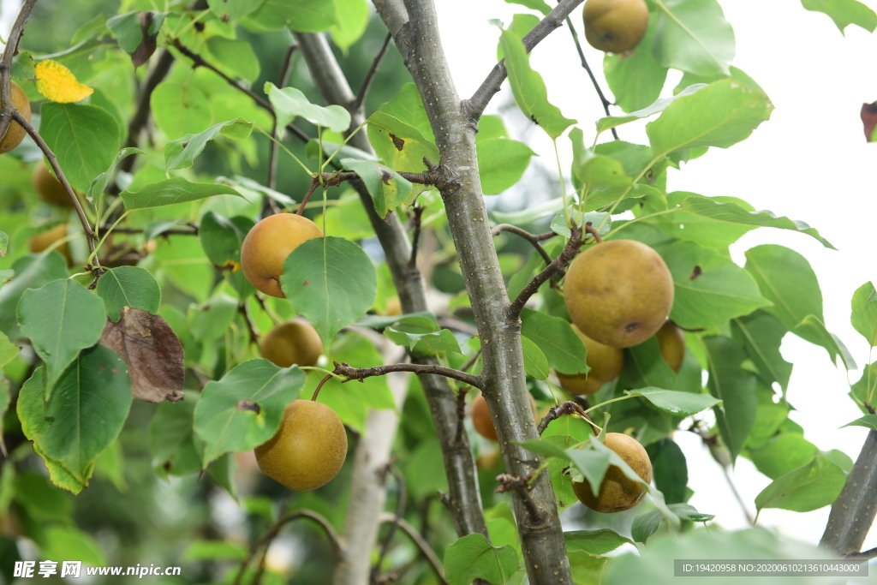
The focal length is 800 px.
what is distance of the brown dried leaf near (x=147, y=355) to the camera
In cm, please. 48.3cm
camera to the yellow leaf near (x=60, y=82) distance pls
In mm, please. 562mm
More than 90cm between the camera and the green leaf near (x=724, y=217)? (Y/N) N
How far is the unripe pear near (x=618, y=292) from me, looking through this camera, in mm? 452mm
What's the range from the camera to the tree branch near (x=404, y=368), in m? 0.426m
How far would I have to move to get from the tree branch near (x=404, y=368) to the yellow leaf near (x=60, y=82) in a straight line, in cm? 34.0cm
